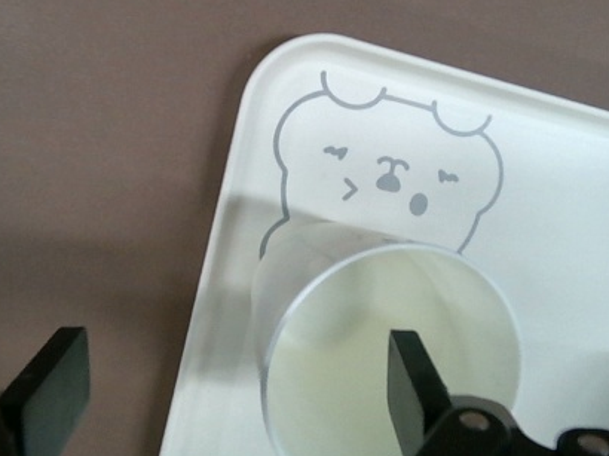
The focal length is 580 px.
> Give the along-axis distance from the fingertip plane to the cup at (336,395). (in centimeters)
4.2 cm
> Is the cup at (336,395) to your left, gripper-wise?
no
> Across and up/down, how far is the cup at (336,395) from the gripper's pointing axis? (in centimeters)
3.3 cm right and 3.1 cm down
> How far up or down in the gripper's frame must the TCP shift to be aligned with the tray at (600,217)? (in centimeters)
2.3 cm up
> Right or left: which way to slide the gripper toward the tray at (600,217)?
right
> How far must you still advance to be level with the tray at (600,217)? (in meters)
0.097 m
